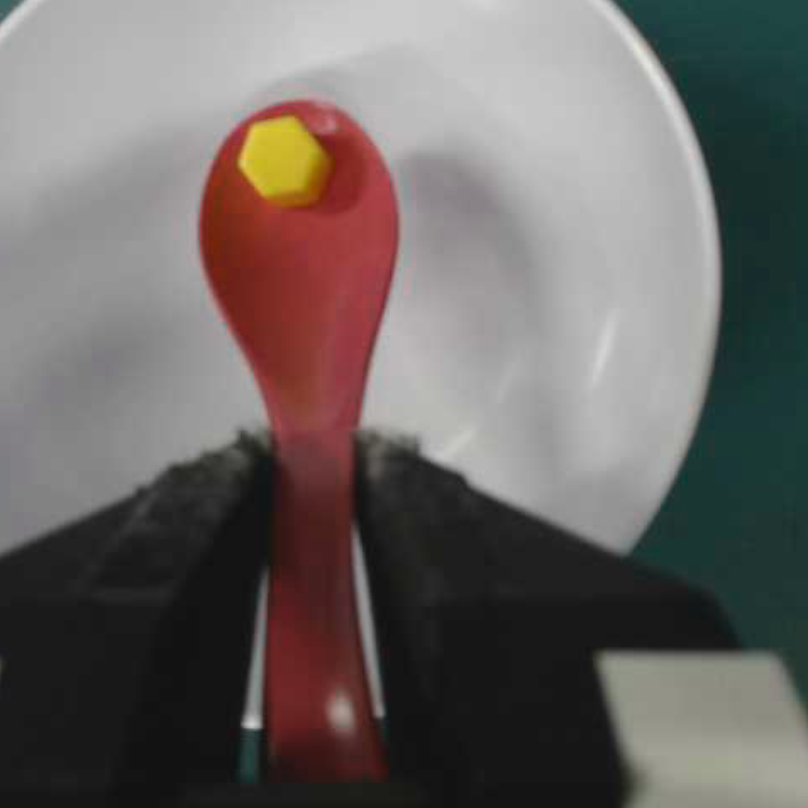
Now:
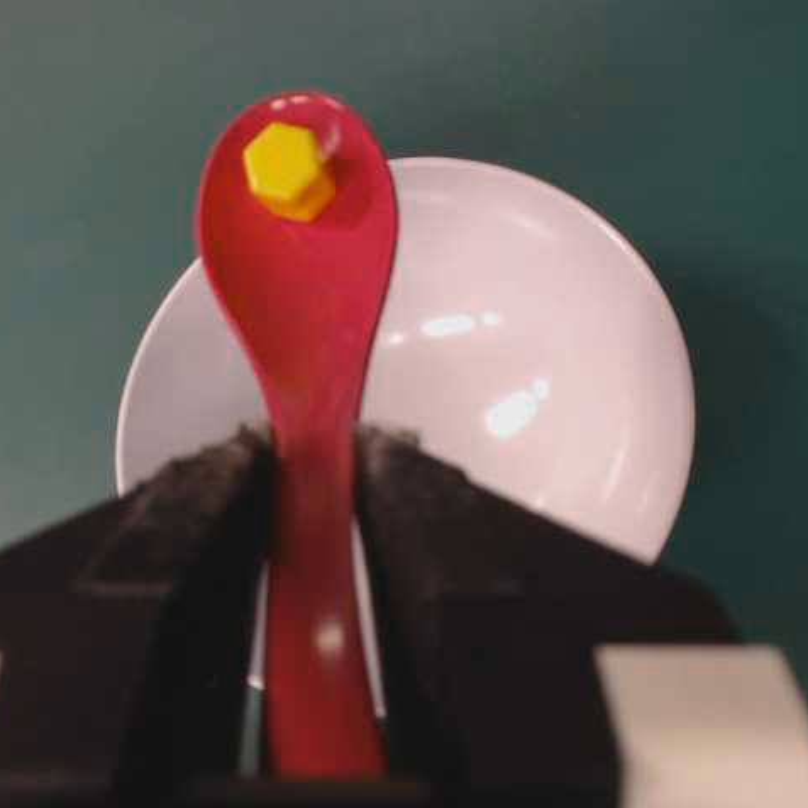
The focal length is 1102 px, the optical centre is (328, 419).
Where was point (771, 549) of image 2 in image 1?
[783, 452]
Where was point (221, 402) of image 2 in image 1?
[48, 245]
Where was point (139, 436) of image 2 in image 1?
out of view
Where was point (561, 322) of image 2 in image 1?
[526, 140]
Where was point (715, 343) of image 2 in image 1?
[731, 162]
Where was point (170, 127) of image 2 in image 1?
out of view
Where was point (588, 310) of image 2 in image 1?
[567, 129]
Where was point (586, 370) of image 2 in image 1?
[559, 211]
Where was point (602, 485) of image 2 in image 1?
[571, 378]
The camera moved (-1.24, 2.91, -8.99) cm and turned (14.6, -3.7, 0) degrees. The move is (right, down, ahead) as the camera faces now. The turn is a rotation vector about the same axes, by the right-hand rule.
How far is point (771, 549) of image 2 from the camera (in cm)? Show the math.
Same point in image 1: (783, 452)
Lens distortion: small
With the camera's turn undone = (783, 452) rotated by (-14.6, 3.7, 0) degrees = (891, 747)
Parallax in y = 747 - 549 = 198 px
Pixels from centre = 747 - 419 = 328 px
Depth = (focal length * move down - pixels from centre * move ahead) / parallax = (1102 * 2.91 - 328 * (-8.99)) / 198 = (3206.82 - (-2948.72)) / 198 = 6155.54 / 198 = 31.1 cm
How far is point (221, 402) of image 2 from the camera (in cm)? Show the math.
Same point in image 1: (48, 245)
Lens distortion: small
With the camera's turn undone = (48, 245) rotated by (-14.6, 3.7, 0) degrees = (125, 528)
Parallax in y = 528 - 402 = 126 px
Pixels from centre = 528 - 419 = 109 px
Depth = (focal length * move down - pixels from centre * move ahead) / parallax = (1102 * 2.91 - 109 * (-8.99)) / 126 = (3206.82 - (-979.91)) / 126 = 4186.73 / 126 = 33.2 cm
